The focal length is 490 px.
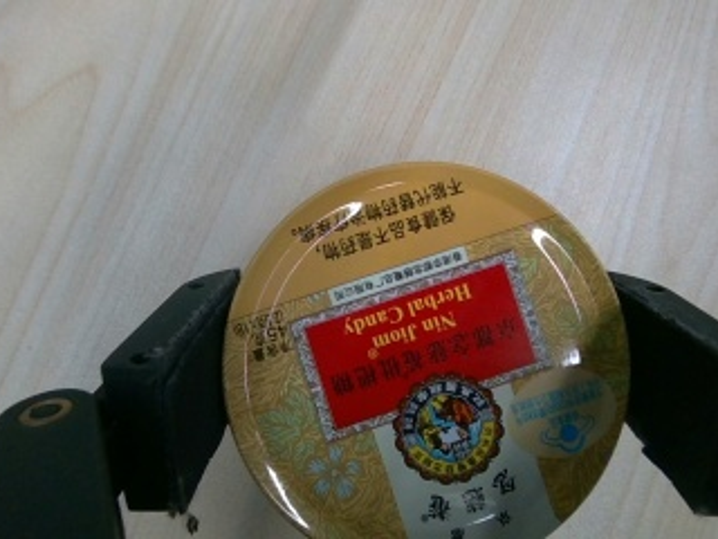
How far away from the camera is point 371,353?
0.079 metres

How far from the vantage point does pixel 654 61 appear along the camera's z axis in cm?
14.0

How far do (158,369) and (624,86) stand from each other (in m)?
0.144

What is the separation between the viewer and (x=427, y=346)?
79mm

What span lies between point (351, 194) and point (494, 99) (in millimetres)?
77

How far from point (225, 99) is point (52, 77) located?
46 millimetres

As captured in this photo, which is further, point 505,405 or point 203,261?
point 203,261

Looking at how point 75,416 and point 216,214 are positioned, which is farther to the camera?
point 216,214

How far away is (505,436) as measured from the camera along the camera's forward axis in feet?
0.257

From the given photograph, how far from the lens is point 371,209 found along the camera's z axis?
0.081m

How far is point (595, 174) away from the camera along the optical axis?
13.6 centimetres

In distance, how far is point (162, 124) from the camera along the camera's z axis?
133 mm

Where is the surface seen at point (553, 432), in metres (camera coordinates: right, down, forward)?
(0.032, 0.027, 0.079)

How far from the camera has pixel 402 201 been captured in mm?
81

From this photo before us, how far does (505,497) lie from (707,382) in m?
0.035

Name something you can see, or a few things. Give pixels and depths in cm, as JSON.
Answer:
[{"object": "round gold candy tin", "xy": [427, 360], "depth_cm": 7.9}]

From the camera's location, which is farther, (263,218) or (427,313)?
(263,218)

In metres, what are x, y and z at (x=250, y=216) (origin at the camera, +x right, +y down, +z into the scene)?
(-0.029, -0.014, 0.131)
